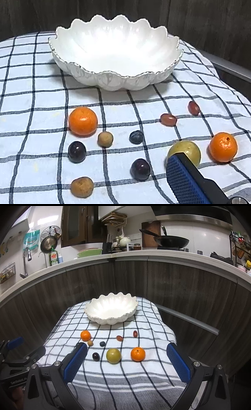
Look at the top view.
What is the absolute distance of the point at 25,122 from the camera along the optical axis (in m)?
0.36

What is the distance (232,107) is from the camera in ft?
1.39

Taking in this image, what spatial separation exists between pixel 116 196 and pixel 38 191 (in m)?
0.10

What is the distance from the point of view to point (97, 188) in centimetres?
28.3

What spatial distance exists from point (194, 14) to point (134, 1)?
218mm

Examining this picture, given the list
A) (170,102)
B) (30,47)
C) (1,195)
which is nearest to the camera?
(1,195)

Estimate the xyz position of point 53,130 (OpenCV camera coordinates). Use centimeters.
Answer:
(-11.2, 4.6, 35.2)

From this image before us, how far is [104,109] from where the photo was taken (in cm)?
40.8

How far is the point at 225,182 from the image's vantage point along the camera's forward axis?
0.30 meters

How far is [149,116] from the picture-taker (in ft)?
1.32

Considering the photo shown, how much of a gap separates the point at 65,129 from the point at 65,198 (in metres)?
0.12

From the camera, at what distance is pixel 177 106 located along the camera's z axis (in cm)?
43.0

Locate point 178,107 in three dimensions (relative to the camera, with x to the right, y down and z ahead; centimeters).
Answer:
(10.0, 1.2, 42.8)

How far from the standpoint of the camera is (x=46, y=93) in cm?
42.1

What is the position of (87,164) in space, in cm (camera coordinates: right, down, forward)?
(-5.1, 8.7, 31.1)

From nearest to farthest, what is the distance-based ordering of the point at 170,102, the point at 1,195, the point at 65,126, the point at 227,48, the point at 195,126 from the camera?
the point at 1,195
the point at 65,126
the point at 195,126
the point at 170,102
the point at 227,48

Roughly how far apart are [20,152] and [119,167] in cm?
14.4

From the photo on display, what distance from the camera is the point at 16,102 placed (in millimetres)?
390

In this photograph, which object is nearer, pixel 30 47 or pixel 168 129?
pixel 168 129

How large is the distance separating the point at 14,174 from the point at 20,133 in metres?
0.08

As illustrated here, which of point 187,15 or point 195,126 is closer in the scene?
point 195,126

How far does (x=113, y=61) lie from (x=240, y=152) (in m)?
0.34

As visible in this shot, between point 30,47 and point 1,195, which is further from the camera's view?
point 30,47
